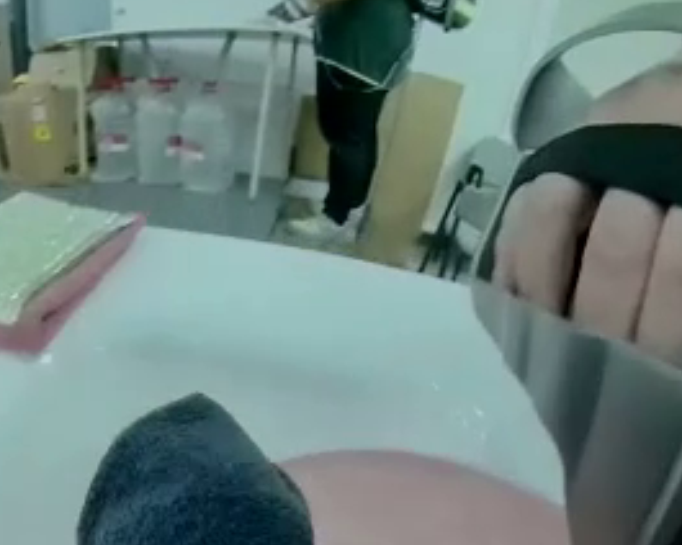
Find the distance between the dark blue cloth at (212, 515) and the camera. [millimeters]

79

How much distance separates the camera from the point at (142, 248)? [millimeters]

256

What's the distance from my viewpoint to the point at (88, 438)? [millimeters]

135

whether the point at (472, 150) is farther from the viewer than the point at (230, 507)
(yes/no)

yes

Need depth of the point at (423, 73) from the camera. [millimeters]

2237

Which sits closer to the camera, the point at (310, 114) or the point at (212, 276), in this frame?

point at (212, 276)

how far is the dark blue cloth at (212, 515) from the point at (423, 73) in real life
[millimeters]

2510

